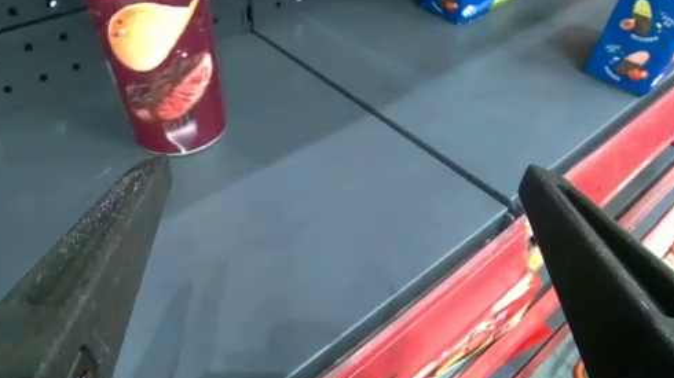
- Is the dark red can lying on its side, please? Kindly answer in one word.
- No
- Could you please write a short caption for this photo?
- A gripper reaches over a mostly empty grey store shelf holding a few colourful packages.
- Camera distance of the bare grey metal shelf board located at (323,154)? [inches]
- Around 10.2 inches.
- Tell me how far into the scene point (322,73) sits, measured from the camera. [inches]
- Maybe 12.6 inches.
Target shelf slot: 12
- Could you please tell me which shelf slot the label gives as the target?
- The label gives shelf slot 12 as the target.
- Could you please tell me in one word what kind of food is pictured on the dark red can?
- Fruit
